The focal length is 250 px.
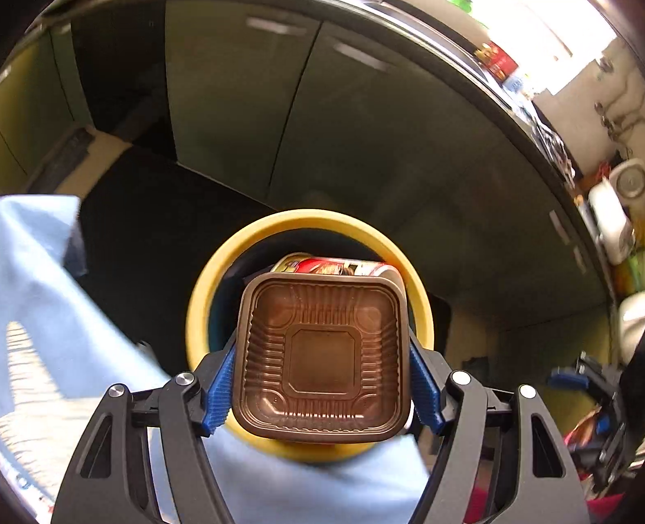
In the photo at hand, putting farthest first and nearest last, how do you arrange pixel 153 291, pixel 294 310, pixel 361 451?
pixel 153 291 → pixel 361 451 → pixel 294 310

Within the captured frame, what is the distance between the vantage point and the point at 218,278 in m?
0.207

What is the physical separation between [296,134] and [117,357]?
1.969 feet

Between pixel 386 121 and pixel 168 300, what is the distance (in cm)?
81.0

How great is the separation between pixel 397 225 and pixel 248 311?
69.9 centimetres

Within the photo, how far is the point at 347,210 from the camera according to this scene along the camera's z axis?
30.48 inches

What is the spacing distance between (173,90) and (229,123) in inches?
9.00

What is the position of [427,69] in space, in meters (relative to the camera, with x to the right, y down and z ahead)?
(0.184, -0.338, 0.316)

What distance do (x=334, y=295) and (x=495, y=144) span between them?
19.68 inches

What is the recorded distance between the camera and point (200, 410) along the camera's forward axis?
6.3 cm

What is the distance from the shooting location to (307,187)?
74.6cm

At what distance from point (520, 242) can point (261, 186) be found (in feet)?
2.781

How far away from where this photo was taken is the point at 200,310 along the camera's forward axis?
193 mm

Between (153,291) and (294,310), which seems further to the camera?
(153,291)

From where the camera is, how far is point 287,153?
644mm

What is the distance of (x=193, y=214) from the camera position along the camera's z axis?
0.829m

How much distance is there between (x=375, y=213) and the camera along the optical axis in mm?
733

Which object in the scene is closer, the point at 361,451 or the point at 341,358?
the point at 341,358

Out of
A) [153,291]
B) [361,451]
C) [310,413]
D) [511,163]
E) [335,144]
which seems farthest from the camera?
[153,291]

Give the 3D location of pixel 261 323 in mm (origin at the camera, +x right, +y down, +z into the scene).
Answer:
(-28, 28, 113)

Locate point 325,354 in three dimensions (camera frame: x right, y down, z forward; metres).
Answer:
(0.002, 0.042, 0.110)

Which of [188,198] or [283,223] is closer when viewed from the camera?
[283,223]

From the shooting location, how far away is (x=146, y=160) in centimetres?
83.0
